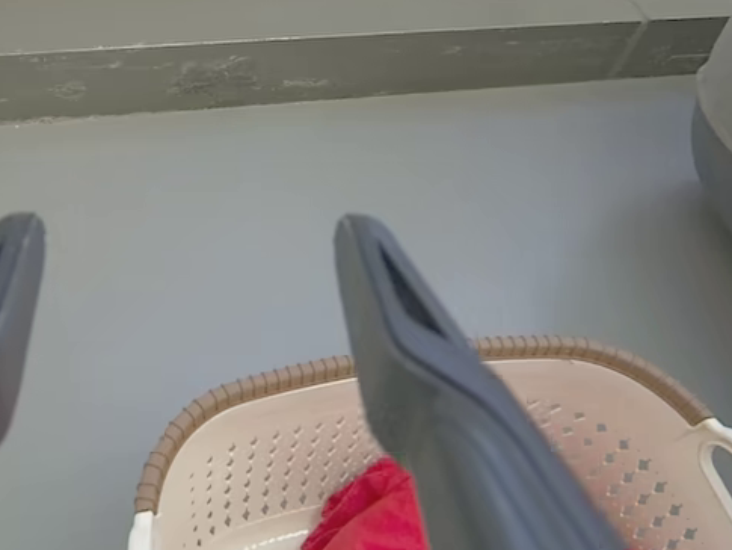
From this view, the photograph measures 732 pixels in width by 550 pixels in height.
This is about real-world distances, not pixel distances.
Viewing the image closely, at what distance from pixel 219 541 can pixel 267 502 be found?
0.131ft

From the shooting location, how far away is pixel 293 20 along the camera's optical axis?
26.60 inches

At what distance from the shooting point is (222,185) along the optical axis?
2.058 ft

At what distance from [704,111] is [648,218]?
10.7cm

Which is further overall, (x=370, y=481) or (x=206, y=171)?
(x=206, y=171)

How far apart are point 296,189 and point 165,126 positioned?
138 mm

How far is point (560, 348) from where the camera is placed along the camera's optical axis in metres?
0.421

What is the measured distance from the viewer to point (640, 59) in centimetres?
83.3

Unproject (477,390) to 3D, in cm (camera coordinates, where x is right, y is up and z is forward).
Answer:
(1.1, -1.2, 8.3)

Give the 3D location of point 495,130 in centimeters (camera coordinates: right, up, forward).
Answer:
(12.0, 14.0, 75.2)

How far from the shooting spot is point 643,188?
29.25 inches

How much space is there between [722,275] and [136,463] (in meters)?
0.500

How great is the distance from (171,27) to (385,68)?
8.29 inches

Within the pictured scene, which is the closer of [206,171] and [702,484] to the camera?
[702,484]

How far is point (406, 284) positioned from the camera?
9.6 centimetres

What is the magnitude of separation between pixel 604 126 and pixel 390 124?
213 millimetres

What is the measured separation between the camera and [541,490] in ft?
0.244

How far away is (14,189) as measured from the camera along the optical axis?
56.9cm

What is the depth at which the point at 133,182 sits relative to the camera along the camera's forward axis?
0.605 m

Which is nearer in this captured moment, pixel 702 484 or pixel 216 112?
pixel 702 484

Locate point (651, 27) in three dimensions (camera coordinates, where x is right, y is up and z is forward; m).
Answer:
(0.278, 0.248, 0.803)
